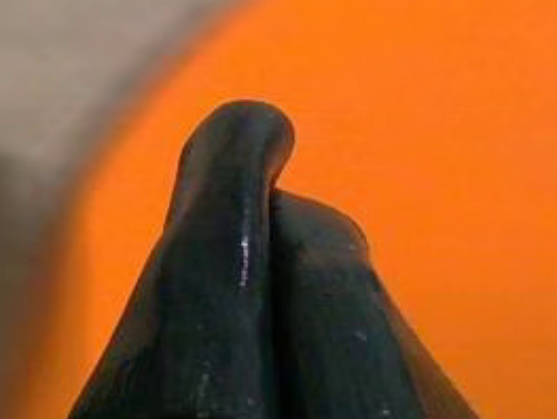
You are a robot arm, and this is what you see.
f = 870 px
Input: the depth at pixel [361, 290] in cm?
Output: About 7.3cm.
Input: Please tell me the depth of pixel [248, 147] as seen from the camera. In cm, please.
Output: Roughly 9.0cm.
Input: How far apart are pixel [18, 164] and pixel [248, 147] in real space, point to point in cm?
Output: I'd say 13.2cm.
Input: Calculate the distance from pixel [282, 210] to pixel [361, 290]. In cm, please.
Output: About 1.5cm.
